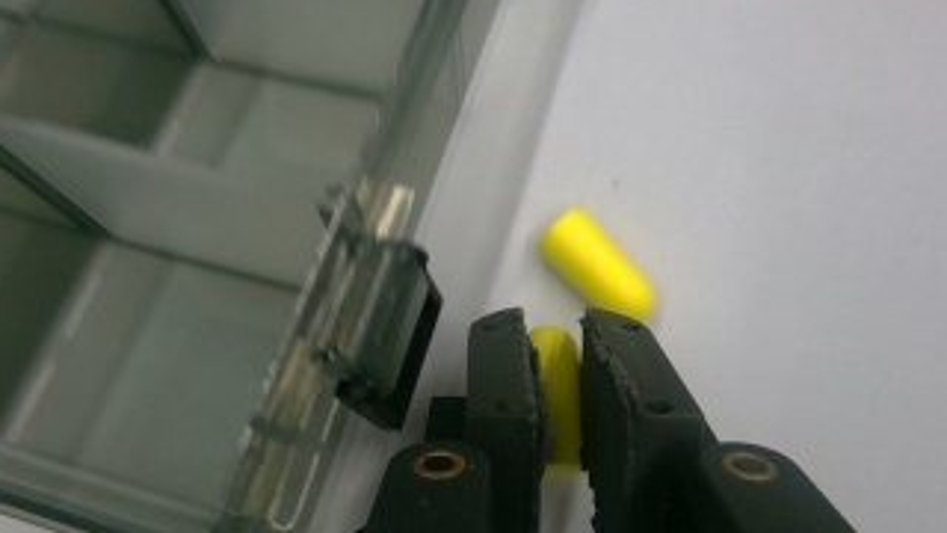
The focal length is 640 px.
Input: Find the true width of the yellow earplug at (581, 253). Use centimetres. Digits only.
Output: 1.1
